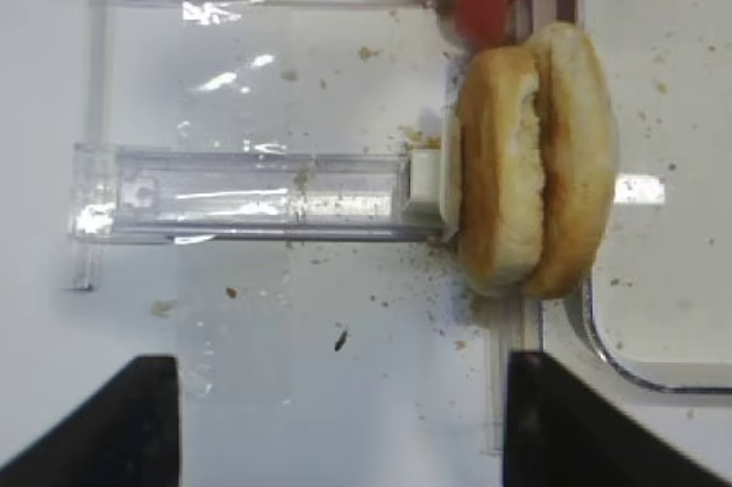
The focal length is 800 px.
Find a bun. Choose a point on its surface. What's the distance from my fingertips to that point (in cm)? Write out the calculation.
Where the fingertips would meet: at (343, 410), depth ≈ 12.1 cm
Bun: at (501, 217), depth ≈ 24.7 cm
Ahead = object depth - fingertip depth = 24.7 - 12.1 = 12.6 cm
Right of the fingertips ≈ 4.9 cm
Down from the fingertips ≈ -3.0 cm
Total distance = √(ahead² + right² + down²) = √(12.6² + 4.9² + (-3.0)²) = 13.8 cm
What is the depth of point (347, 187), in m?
0.329
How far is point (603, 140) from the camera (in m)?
0.235
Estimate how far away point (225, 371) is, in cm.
31.6
